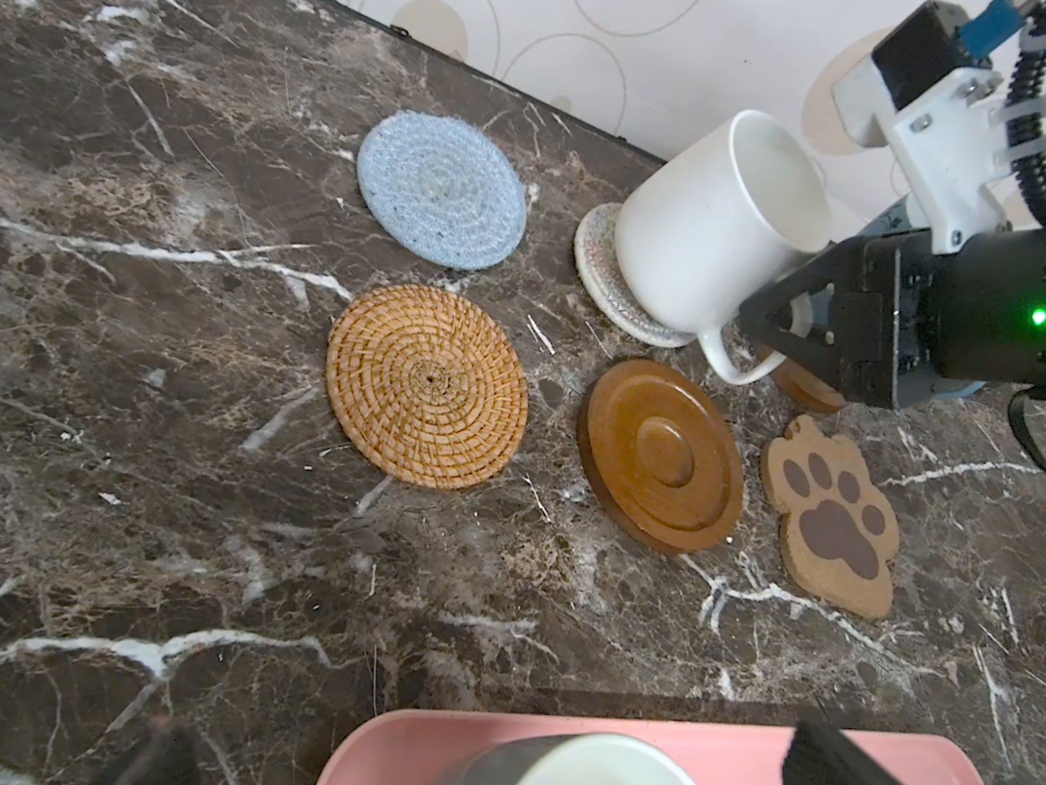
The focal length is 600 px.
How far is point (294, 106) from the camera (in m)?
0.337
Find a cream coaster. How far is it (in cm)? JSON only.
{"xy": [603, 276], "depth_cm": 38.2}
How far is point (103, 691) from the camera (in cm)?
20.2
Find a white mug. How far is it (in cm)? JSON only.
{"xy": [708, 229], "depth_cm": 31.2}
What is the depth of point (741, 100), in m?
0.482
